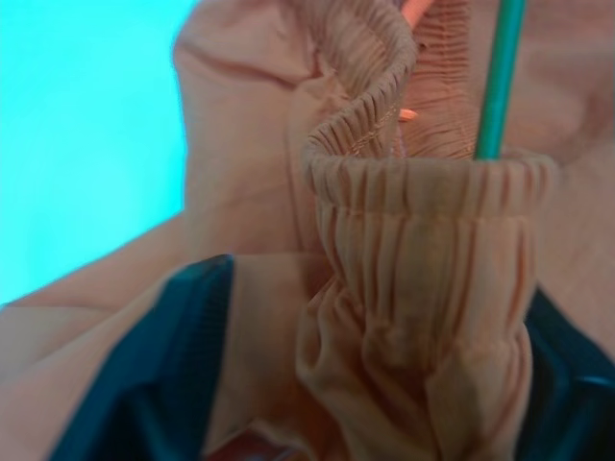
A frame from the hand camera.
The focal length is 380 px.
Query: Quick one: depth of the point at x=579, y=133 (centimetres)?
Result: ~11.5 cm.
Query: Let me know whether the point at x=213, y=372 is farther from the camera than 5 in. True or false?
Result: False.
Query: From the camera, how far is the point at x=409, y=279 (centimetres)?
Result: ~6.0 cm.
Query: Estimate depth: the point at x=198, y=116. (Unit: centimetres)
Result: ~13.8 cm.
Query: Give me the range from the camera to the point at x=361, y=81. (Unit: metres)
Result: ~0.121 m.
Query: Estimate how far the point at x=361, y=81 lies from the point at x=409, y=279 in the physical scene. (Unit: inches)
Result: ~3.3 in.
